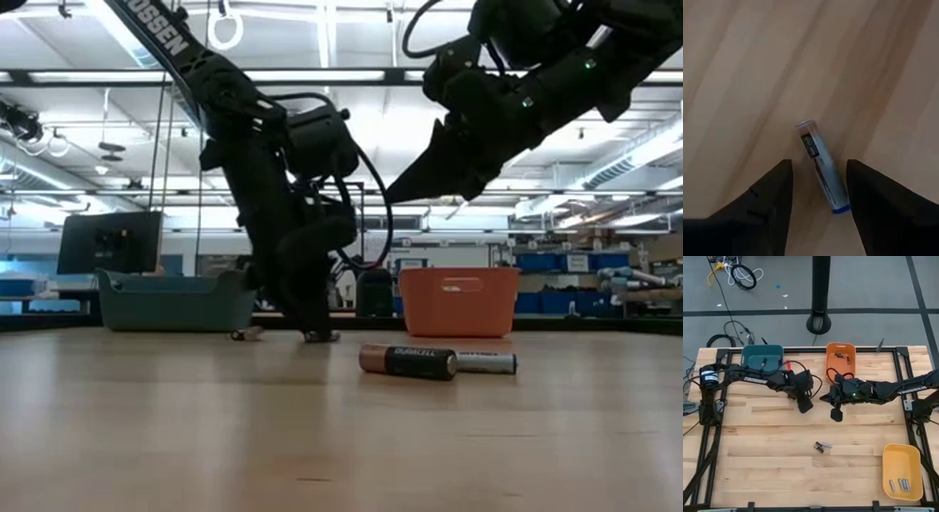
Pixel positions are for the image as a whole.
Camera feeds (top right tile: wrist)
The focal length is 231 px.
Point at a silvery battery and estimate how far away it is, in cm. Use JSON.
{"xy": [821, 166], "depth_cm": 9.9}
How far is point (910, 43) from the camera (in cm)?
10.9
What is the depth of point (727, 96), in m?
0.100
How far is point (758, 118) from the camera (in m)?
0.101
